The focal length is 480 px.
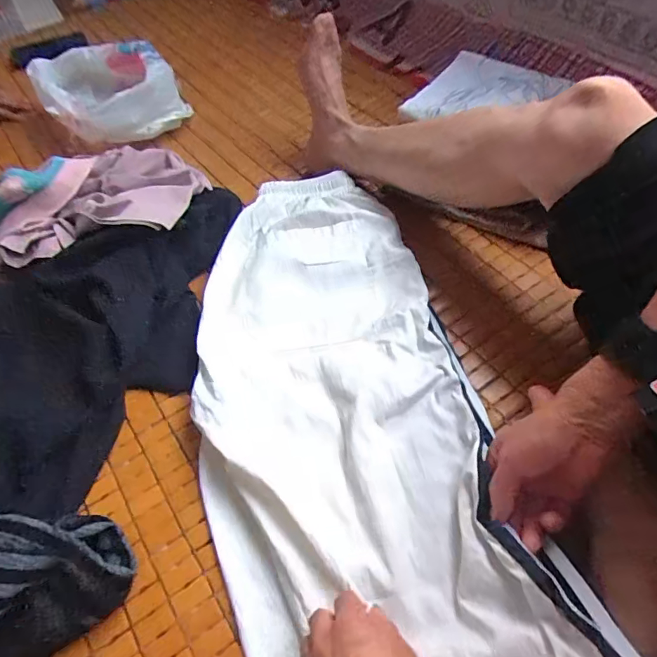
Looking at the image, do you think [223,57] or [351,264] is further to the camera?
[223,57]

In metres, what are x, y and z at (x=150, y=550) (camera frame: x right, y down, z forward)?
(-0.165, 0.205, 0.444)

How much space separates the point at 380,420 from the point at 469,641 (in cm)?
19.5

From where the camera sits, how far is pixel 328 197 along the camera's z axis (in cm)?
66.2

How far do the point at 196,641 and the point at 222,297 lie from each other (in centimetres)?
34.8

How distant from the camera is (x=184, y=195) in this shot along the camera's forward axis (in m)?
0.639

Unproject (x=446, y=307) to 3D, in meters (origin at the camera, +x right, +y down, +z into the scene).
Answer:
(0.142, -0.026, 0.587)

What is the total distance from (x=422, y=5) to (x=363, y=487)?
3.401 ft

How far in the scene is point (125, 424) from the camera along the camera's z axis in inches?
20.81

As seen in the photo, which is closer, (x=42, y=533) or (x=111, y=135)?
(x=42, y=533)

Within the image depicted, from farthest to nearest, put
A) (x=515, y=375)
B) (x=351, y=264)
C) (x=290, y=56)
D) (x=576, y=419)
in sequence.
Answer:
(x=290, y=56) → (x=351, y=264) → (x=515, y=375) → (x=576, y=419)

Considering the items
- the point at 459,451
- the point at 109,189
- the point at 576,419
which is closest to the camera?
the point at 576,419

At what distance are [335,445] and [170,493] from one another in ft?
0.556

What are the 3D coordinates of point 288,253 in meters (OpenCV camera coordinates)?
(-0.051, -0.095, 0.606)

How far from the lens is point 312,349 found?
0.548 meters

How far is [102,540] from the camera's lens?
0.423 meters

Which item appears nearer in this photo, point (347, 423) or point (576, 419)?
point (576, 419)

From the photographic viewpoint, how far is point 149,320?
23.28 inches

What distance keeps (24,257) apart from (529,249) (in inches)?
25.77

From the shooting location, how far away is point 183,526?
45.4 centimetres

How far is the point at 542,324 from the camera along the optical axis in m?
0.559

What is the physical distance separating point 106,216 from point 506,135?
459mm

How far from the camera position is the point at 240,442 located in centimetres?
46.0
